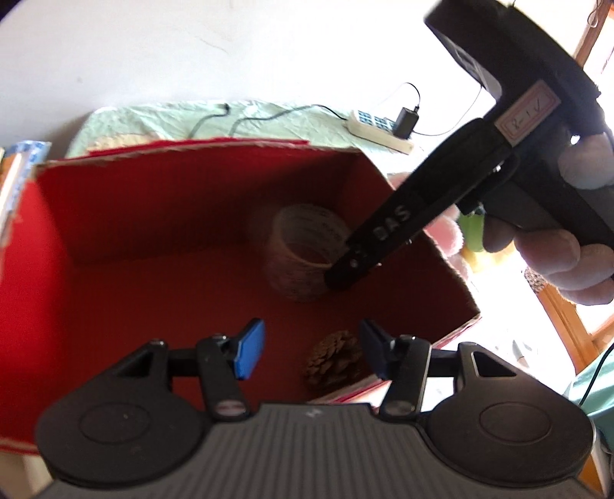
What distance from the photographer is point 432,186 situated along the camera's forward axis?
9.2cm

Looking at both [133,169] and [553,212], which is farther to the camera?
[133,169]

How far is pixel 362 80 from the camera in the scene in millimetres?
622

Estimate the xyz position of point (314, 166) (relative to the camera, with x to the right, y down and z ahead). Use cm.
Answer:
(-0.3, -8.3, 25.7)

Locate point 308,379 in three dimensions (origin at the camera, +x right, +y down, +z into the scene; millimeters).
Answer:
(-8, 109, 236)

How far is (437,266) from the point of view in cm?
19.8

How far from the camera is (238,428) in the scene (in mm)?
52

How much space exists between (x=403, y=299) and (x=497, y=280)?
31.5 centimetres

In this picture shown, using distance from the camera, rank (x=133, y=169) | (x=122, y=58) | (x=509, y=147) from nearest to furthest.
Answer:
(x=509, y=147), (x=133, y=169), (x=122, y=58)

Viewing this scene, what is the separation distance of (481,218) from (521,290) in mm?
245

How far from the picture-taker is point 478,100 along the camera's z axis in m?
0.78

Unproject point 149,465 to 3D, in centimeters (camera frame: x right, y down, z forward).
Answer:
(-3.2, 4.0, 3.6)

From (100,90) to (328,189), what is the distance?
524mm

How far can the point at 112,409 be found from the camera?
0.05 meters

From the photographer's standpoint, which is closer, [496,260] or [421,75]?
[496,260]

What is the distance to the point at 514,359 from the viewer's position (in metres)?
0.32

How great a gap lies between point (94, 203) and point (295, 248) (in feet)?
0.72

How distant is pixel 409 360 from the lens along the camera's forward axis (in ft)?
0.28

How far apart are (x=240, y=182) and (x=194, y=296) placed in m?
0.12

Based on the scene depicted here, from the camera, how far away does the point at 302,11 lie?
42.8 centimetres

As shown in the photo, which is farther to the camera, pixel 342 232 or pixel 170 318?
pixel 342 232

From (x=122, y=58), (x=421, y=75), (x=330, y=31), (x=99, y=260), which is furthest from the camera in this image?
(x=421, y=75)

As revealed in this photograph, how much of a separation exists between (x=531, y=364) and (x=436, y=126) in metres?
0.80
